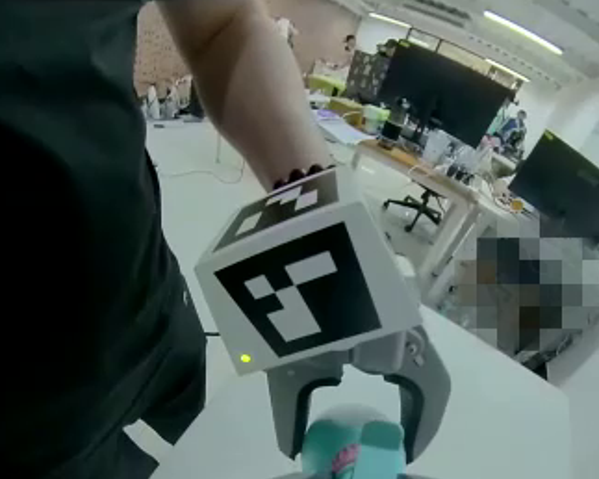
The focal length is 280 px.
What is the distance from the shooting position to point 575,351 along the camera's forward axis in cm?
107.6

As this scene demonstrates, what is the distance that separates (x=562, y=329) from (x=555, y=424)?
1.36m

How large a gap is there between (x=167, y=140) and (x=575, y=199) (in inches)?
135.39

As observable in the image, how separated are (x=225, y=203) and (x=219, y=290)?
2.13m

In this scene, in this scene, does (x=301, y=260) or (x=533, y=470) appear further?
(x=533, y=470)

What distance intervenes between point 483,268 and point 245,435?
1.79m

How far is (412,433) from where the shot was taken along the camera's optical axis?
155mm

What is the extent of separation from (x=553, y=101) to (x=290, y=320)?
659.7 centimetres

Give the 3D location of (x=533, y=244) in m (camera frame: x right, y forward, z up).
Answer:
(1.141, 1.124, 0.057)

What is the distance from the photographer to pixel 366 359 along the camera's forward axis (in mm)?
136

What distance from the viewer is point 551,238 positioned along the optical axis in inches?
46.06

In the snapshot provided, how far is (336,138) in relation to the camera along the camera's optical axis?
4.743ft

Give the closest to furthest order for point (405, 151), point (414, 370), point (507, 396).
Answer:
1. point (414, 370)
2. point (507, 396)
3. point (405, 151)

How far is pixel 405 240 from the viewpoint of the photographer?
2.26 metres

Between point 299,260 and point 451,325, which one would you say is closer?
point 299,260

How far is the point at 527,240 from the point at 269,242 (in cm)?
151.9

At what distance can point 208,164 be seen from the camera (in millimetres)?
2642

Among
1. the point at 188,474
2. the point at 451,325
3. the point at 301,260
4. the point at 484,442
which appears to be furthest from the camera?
the point at 451,325

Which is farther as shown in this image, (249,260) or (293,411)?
(293,411)

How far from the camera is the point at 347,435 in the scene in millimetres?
142

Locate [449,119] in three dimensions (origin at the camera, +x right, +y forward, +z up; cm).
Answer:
(76.3, 141.6, 69.6)

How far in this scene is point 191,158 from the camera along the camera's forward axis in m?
2.70

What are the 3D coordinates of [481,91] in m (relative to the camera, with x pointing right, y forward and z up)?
(0.858, 1.262, 0.823)
